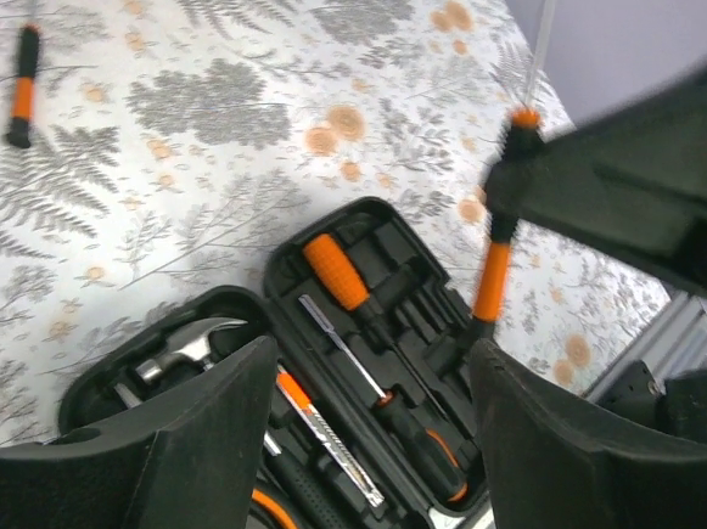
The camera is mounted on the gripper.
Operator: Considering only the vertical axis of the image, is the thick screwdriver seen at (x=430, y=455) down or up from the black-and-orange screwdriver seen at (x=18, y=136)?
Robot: down
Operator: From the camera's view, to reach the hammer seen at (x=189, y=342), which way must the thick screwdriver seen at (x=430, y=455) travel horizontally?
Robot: left
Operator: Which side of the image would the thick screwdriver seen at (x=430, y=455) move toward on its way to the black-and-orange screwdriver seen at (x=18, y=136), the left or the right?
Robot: left
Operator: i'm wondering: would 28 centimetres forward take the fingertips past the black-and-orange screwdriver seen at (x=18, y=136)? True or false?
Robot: true
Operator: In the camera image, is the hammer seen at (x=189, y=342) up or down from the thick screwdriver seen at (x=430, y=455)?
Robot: up
